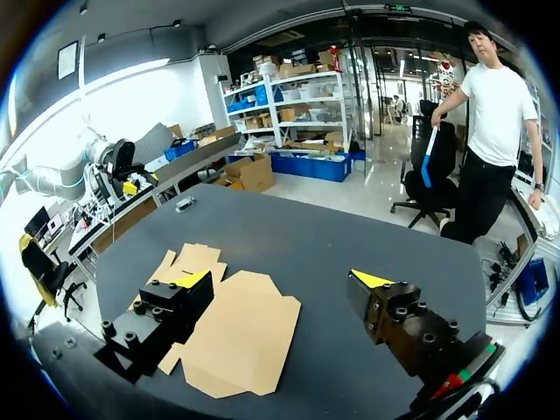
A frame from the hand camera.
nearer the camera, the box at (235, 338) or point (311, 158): the box at (235, 338)
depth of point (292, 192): 2.18 meters
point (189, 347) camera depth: 0.23 meters
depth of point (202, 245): 0.47 meters
